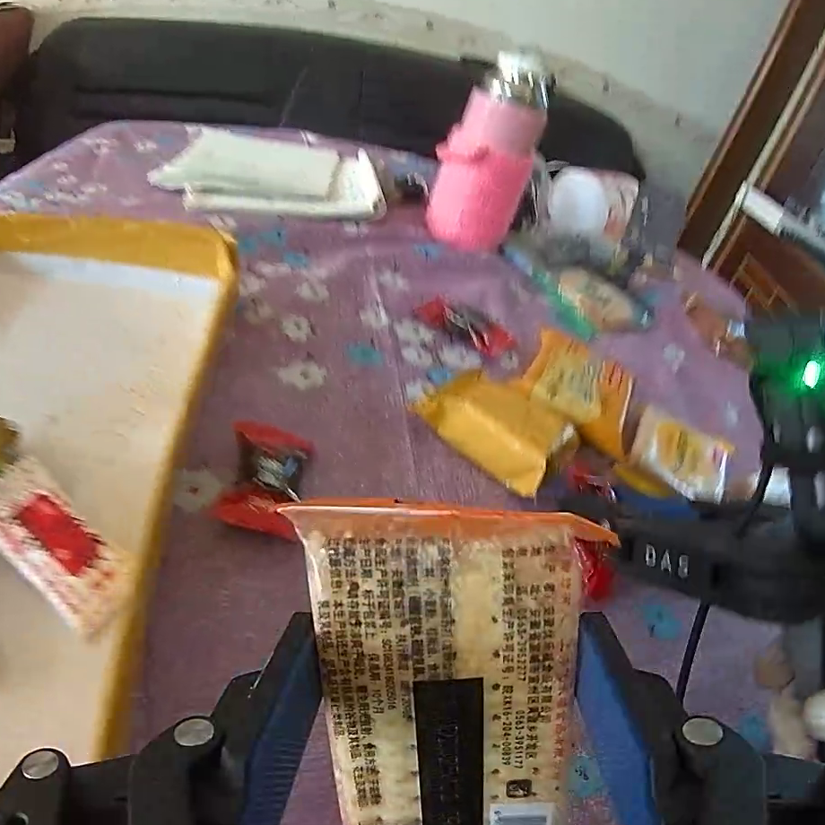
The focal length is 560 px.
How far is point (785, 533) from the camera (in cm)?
16.4
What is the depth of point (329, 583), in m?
0.11
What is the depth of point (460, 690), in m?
0.11
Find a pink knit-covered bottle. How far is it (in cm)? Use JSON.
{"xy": [486, 154], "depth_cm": 40.7}
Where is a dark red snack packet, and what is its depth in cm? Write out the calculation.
Location: (466, 324)
Edges: (426, 302), (511, 350)
Span in the image = √((511 − 426)² + (350 − 302)²) = 98 px
Real span ≈ 6.8 cm
Depth = focal length × real span ÷ span in the image = 560 × 6.8 ÷ 98 = 38.9 cm
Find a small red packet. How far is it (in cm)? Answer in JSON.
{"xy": [273, 457], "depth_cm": 22.9}
